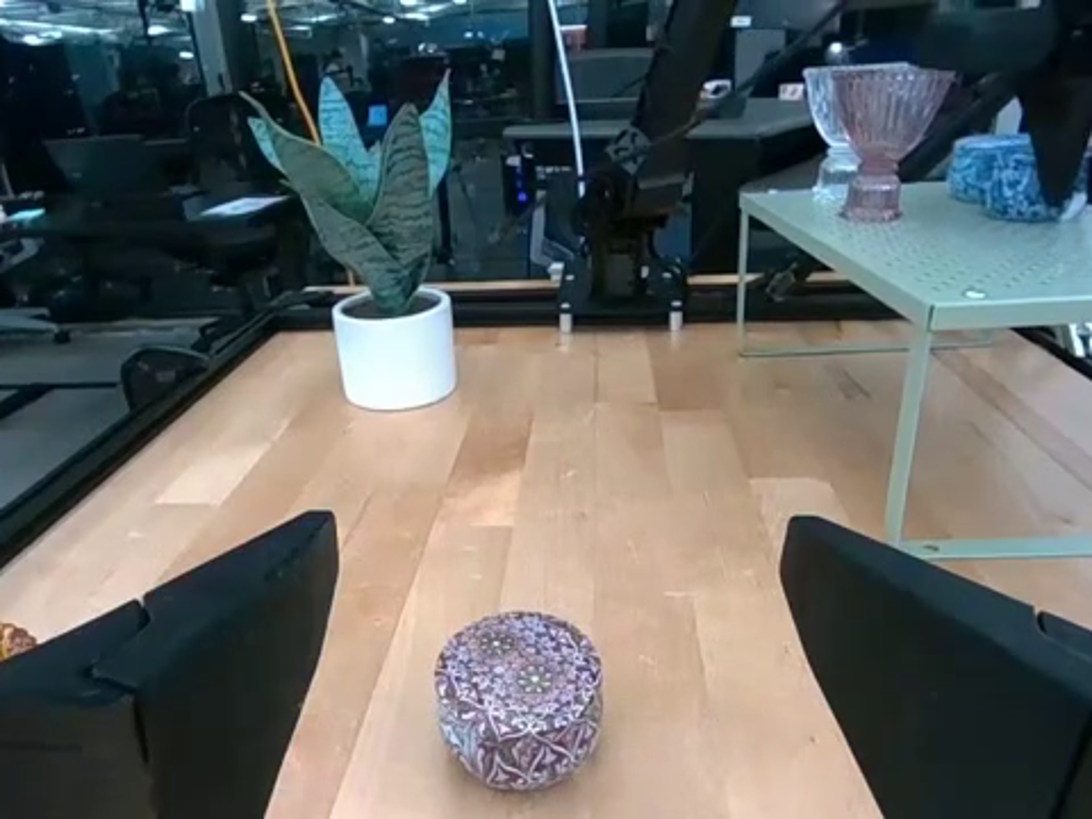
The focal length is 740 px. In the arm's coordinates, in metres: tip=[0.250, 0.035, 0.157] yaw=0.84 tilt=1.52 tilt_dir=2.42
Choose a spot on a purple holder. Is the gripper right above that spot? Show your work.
Purple holder: pixel (519, 697)
Spot straight below the gripper: below the image
Error right in the image ≈ -0.007 m
Error up in the image ≈ 0.111 m
Image right, in the arm's axes = (cos(yaw), sin(yaw)) = (cos(0.84), sin(0.84)) = (0.667, 0.745)
Image up, in the arm's axes = (-sin(yaw), cos(yaw)) = (-0.745, 0.667)
Move = error right × image right + error up × image up = -0.007 × (0.667, 0.745) + 0.111 × (-0.745, 0.667) = (-0.087, 0.069) m
New position = tip + move = (0.250, 0.035) + (-0.087, 0.069) = (0.163, 0.104) m
Distance to move = √((-0.087)² + 0.069²) = 0.111 m
Lined up (within 0.02 m)? 0.111 ≥ 0.02, so no
